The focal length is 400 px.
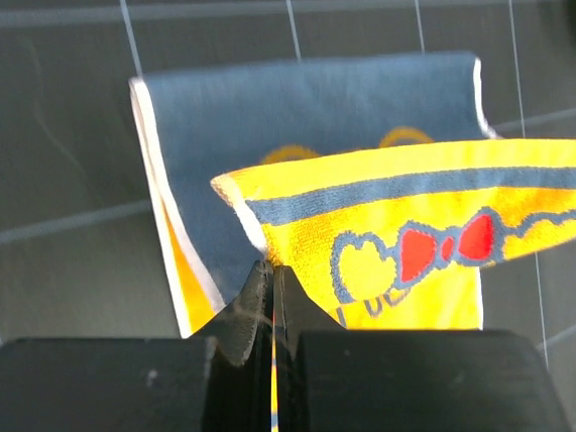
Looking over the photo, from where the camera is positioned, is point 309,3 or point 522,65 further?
point 522,65

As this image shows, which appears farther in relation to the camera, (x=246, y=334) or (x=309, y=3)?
(x=309, y=3)

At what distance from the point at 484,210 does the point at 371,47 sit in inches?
5.89

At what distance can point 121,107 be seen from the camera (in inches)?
8.78

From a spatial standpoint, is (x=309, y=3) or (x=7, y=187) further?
(x=309, y=3)

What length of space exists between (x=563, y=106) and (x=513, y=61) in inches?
3.06

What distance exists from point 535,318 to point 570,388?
3.99 inches

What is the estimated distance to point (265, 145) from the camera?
0.259 meters

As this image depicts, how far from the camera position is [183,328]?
237 mm

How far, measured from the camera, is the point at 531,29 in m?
0.357

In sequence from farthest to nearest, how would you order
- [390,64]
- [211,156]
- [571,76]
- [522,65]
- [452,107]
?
1. [571,76]
2. [522,65]
3. [452,107]
4. [390,64]
5. [211,156]

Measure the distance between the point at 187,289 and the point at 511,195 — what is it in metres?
0.190

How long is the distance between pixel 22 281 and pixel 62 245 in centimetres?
2.6

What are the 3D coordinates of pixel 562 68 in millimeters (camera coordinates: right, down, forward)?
(259, -139, 376)

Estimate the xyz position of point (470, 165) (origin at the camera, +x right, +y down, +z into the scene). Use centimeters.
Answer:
(9.1, -2.5, 19.9)

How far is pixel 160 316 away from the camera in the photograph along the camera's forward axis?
236mm

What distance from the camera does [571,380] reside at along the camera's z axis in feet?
1.333

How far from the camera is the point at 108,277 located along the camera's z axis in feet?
0.733

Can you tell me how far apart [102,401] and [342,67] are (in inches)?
11.10

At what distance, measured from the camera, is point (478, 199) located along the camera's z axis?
206 millimetres

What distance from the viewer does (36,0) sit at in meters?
0.205

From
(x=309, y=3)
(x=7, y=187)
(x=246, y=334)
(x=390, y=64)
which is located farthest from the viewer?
(x=390, y=64)

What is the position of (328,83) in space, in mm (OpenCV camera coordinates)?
(28, -92, 276)
